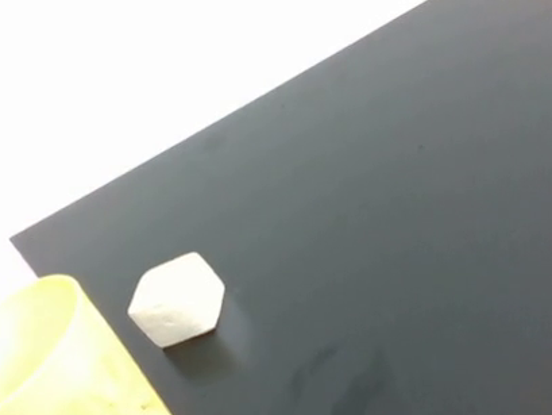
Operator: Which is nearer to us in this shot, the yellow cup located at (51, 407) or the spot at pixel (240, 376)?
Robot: the yellow cup located at (51, 407)
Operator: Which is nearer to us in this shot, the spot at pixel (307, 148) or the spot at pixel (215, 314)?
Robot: the spot at pixel (215, 314)
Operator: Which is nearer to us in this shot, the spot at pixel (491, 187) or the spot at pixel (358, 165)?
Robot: the spot at pixel (491, 187)
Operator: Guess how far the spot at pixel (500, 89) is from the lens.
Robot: 353 millimetres
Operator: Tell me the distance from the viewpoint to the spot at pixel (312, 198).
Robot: 366 millimetres
